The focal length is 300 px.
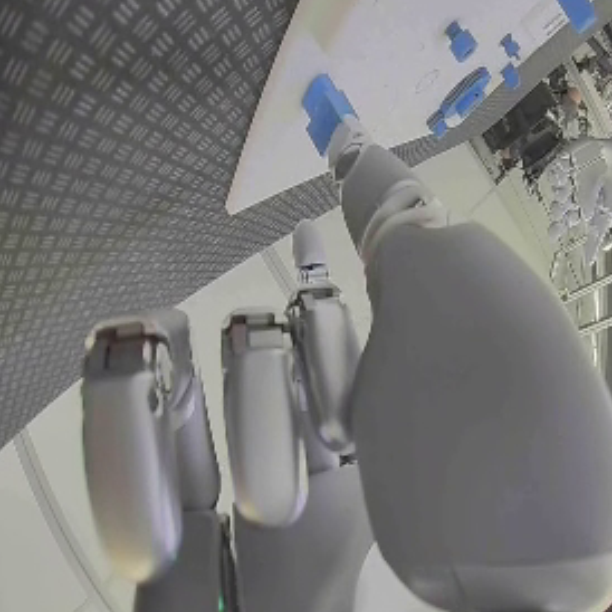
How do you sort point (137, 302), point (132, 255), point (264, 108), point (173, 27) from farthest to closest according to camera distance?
point (137, 302) → point (132, 255) → point (264, 108) → point (173, 27)

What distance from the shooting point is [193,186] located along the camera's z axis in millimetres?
152

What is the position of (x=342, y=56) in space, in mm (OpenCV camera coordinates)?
(12, -89, 117)

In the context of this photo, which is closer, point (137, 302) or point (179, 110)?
point (179, 110)

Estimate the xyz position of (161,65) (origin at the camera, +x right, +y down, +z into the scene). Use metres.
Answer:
(-0.050, -0.060, 0.082)

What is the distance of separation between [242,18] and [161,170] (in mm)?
65

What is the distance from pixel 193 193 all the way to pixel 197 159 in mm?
23

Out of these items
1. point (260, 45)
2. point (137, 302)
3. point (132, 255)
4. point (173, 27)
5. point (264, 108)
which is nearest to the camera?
point (173, 27)

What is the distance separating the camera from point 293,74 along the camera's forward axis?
0.116 m

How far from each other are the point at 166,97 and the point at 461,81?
24.0 cm

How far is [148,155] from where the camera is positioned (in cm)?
11.2

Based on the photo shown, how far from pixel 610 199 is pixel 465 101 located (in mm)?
229

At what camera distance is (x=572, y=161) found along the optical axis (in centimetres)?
25.7

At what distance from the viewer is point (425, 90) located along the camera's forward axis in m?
0.194

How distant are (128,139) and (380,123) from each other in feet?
0.580

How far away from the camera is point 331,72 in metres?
0.125

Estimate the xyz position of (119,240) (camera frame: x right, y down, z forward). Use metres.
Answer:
(-0.097, -0.025, 0.142)

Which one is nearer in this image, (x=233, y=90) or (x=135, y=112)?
(x=135, y=112)

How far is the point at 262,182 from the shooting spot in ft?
0.626

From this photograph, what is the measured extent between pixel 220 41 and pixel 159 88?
2.4cm

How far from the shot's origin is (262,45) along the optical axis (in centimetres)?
10.1

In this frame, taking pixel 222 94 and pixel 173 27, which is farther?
pixel 222 94

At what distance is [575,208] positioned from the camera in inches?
10.45
